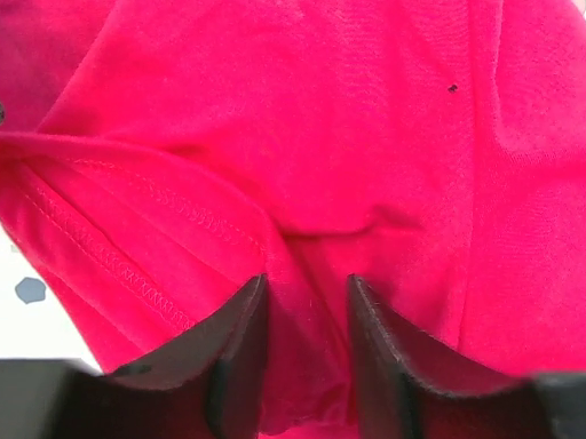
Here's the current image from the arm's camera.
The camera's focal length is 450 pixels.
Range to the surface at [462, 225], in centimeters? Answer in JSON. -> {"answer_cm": 13.0}
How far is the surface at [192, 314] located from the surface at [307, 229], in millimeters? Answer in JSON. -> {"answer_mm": 53}
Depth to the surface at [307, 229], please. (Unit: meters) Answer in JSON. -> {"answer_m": 0.147}
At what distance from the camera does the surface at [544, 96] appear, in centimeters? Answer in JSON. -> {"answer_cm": 12.9}
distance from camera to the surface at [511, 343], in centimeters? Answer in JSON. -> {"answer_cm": 13.7}
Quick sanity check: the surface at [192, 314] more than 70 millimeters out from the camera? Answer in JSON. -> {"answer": true}
